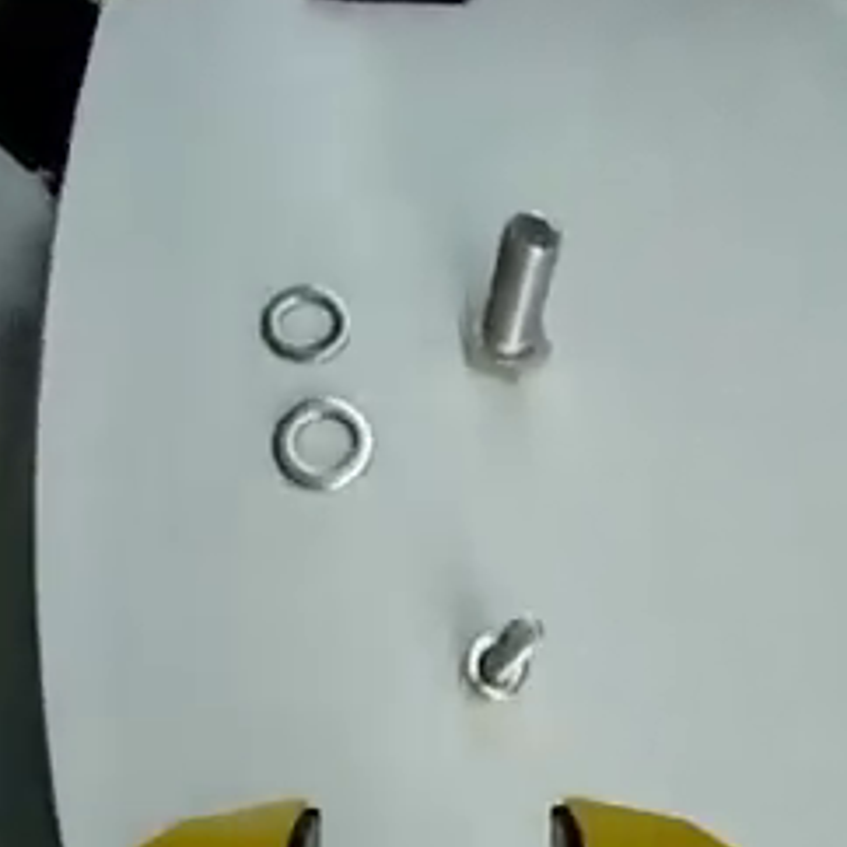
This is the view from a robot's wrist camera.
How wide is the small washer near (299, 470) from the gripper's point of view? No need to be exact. 4 cm
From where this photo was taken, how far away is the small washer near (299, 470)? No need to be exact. 26 cm
